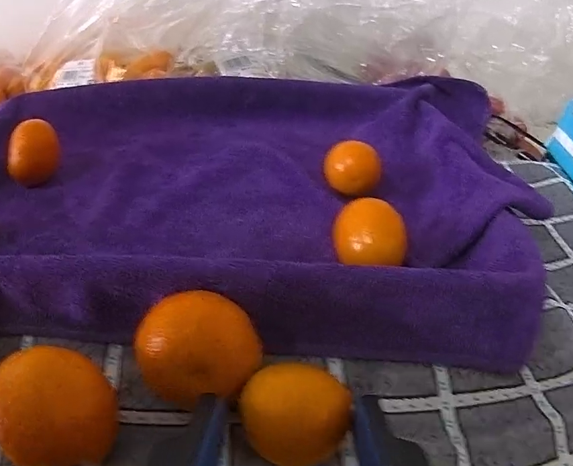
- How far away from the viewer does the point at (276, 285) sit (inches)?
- 5.3 in
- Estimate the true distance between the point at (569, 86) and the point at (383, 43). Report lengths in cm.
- 23.0 cm
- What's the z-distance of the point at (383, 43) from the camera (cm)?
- 30.5 cm
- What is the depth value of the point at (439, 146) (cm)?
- 23.8 cm
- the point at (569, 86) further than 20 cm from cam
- yes
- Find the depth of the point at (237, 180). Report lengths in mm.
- 232 mm
